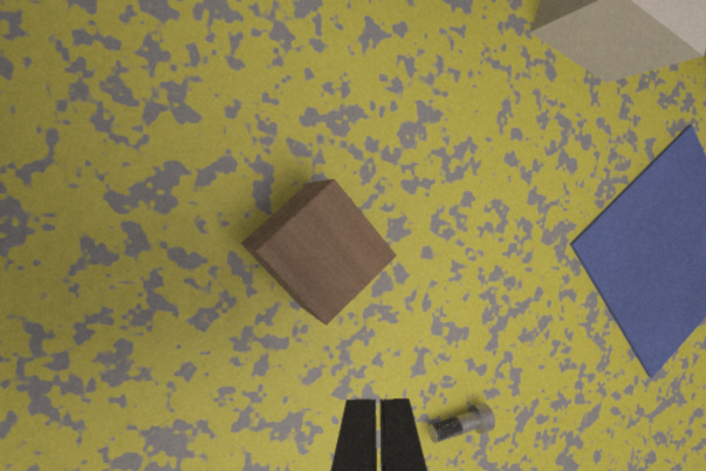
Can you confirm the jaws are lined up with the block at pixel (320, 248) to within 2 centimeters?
no
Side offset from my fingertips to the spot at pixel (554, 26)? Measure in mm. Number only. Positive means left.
-70
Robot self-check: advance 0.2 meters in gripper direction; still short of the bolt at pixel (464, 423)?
no
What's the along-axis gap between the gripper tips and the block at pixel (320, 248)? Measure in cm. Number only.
4.9
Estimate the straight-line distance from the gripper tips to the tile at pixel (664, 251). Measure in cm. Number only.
20.2
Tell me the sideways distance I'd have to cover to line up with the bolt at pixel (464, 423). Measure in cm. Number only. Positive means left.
-3.7
